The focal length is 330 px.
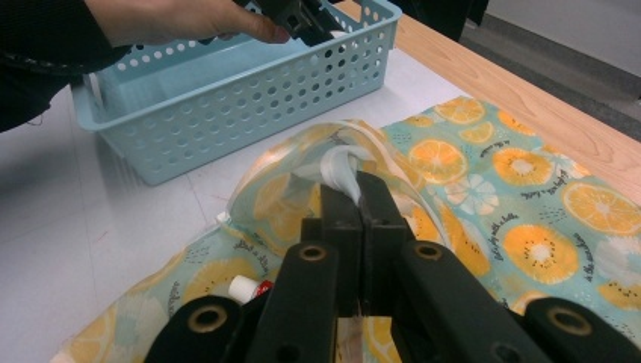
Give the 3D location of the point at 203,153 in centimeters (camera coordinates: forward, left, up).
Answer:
(30.1, 10.7, 2.5)

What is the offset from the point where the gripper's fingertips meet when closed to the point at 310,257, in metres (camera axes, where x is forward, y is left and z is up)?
(-0.042, 0.011, -0.010)

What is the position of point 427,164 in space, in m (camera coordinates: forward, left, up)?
(0.294, -0.096, 0.015)

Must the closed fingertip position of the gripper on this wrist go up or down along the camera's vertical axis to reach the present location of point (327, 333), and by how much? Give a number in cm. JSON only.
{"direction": "down", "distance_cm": 1.6}

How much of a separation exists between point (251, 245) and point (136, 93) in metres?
0.293

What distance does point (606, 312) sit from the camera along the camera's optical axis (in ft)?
0.680

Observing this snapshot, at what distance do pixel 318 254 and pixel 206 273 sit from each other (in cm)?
15.4

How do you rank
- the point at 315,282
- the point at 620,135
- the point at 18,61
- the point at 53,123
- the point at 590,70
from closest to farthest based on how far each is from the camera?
the point at 315,282 < the point at 18,61 < the point at 620,135 < the point at 53,123 < the point at 590,70

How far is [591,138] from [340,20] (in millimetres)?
299

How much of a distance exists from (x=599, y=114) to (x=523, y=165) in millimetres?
1304

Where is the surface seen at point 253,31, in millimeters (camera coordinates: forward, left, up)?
(285, 58, 130)

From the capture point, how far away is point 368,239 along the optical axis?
3.11 inches

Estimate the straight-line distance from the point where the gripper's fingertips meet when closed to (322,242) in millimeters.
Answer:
39

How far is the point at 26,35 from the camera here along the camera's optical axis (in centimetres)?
21.7

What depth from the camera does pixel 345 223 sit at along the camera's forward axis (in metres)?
0.081

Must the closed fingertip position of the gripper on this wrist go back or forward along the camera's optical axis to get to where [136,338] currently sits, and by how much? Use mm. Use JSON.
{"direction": "forward", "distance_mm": 72}

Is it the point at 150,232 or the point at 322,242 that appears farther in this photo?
the point at 150,232

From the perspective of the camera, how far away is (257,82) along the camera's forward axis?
27.7cm

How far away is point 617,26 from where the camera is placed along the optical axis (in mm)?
1220

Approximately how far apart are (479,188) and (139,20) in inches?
11.77

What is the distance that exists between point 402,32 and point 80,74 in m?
0.412

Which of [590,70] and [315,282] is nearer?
[315,282]

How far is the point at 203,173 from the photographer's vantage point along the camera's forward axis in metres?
0.308

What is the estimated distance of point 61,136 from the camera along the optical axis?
1.169 ft

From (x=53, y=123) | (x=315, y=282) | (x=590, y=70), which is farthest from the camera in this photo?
(x=590, y=70)

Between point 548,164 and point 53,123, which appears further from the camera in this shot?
point 53,123

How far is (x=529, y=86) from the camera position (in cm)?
38.9
